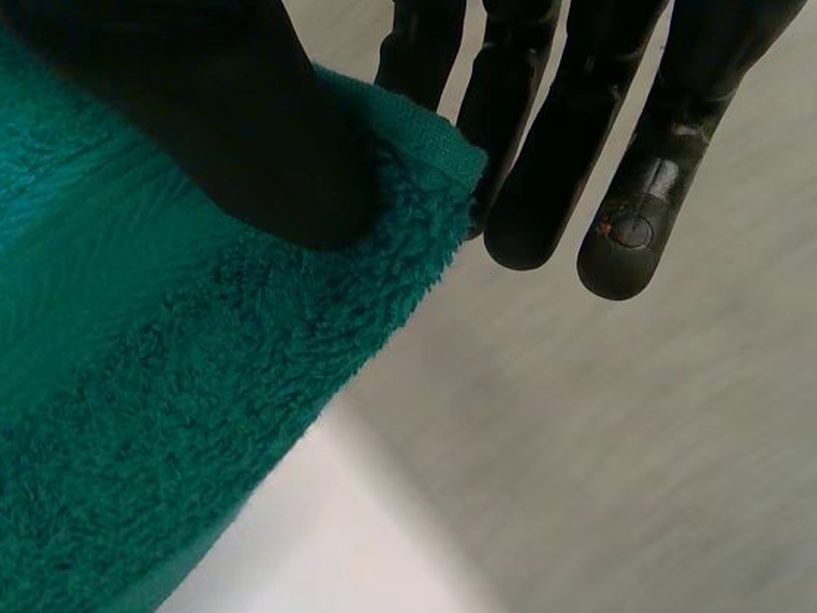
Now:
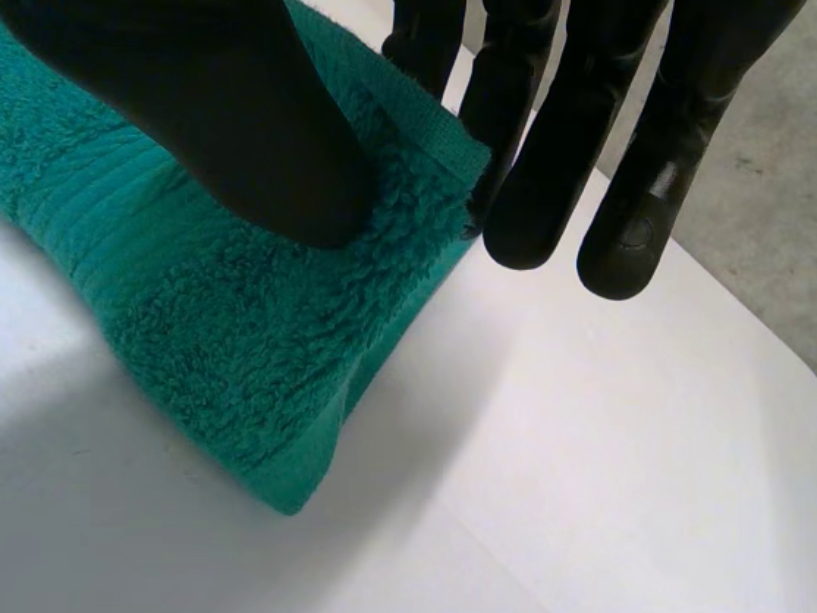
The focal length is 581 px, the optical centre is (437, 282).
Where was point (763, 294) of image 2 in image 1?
[472, 553]
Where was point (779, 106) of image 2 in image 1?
[494, 380]
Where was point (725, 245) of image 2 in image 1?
[442, 499]
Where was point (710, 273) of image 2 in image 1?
[427, 525]
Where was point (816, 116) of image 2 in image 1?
[523, 396]
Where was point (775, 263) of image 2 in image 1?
[484, 525]
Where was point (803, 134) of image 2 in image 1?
[512, 409]
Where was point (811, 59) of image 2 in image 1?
[521, 345]
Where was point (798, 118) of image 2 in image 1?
[509, 394]
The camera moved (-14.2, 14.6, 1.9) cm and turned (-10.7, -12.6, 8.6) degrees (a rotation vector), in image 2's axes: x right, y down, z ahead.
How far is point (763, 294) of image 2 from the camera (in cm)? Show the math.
Match in image 1: (472, 553)
Lens distortion: small
With the camera's turn undone = (472, 553) rotated by (10.7, 12.6, -8.6) degrees = (629, 422)
Disparity in x = 629 - 763 = -134 px
Pixels from centre = 629 - 437 = 192 px
Depth = (focal length * move right - pixels from centre * move ahead) / disparity = (581 * (-14.2) - 192 * 1.9) / (-134) = (-8250.2 - 364.8) / (-134) = -8615 / (-134) = 64.3 cm
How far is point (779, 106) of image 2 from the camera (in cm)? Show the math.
Match in image 1: (494, 380)
Lens distortion: small
With the camera's turn undone = (494, 380) rotated by (10.7, 12.6, -8.6) degrees = (633, 253)
Disparity in y = 253 - 106 = 147 px
Pixels from centre = 253 - 282 = -29 px
Depth = (focal length * move down - pixels from centre * move ahead) / disparity = (581 * 14.6 - (-29) * 1.9) / 147 = (8482.6 - (-55.1)) / 147 = 8537.7 / 147 = 58.1 cm
